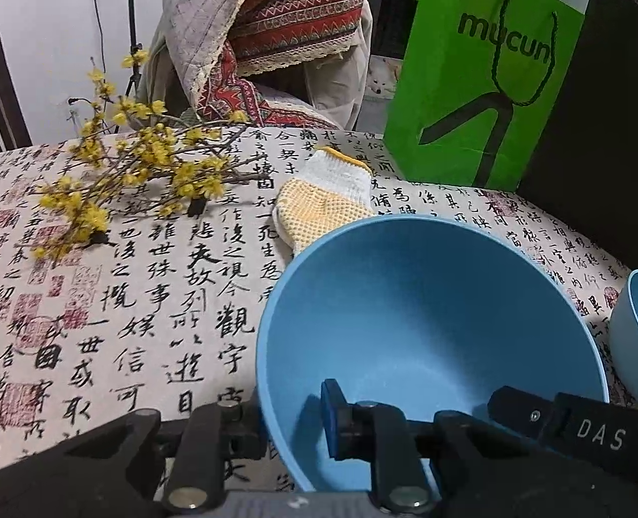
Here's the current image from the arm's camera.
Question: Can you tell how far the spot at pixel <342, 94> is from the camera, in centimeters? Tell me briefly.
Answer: The spot at pixel <342, 94> sits 99.7 cm from the camera.

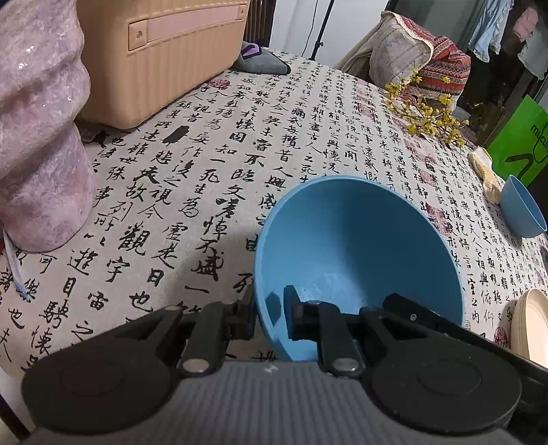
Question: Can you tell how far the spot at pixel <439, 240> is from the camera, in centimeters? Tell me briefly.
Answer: The spot at pixel <439, 240> sits 16.0 cm from the camera.

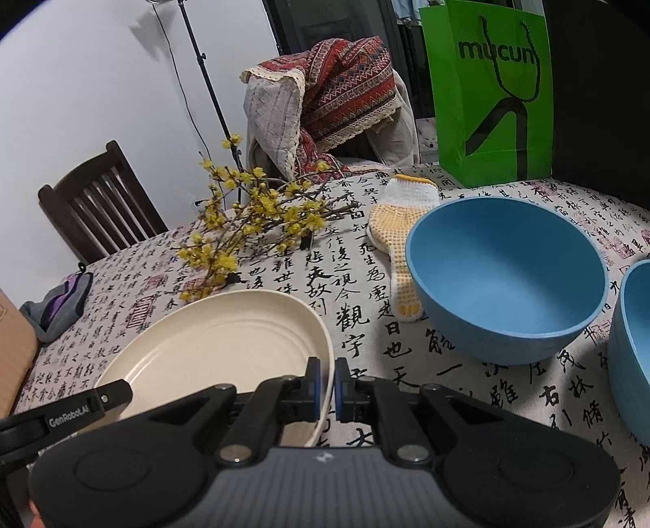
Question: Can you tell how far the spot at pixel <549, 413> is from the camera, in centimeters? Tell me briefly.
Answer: The spot at pixel <549, 413> sits 15.2 cm from the camera.

